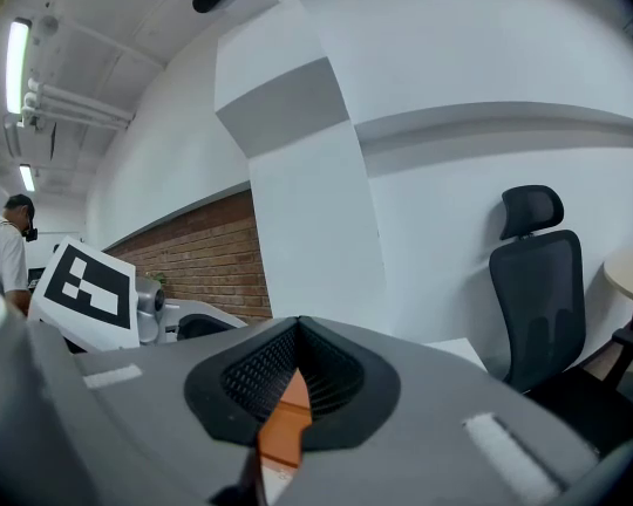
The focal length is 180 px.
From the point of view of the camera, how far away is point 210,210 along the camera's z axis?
3.007 feet

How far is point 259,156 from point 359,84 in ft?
1.457

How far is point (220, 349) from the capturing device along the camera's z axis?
6.4 centimetres

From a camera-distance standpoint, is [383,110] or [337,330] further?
[383,110]

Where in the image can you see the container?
(281, 419)

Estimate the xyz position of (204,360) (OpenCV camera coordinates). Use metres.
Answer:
(-0.041, 0.042, 0.055)

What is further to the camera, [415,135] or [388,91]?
[415,135]

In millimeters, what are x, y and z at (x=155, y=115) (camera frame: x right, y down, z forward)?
(-1359, -1125, 858)

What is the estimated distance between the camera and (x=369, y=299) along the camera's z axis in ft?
1.720

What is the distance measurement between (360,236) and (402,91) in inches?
19.78

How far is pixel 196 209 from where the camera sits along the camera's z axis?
3.123ft

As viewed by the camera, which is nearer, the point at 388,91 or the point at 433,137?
the point at 388,91

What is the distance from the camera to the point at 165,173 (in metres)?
0.839

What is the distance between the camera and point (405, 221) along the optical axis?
0.628m

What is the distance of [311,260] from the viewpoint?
566 millimetres

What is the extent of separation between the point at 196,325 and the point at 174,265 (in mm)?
1348

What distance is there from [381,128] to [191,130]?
3.361 feet

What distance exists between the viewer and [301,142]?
1.682 feet
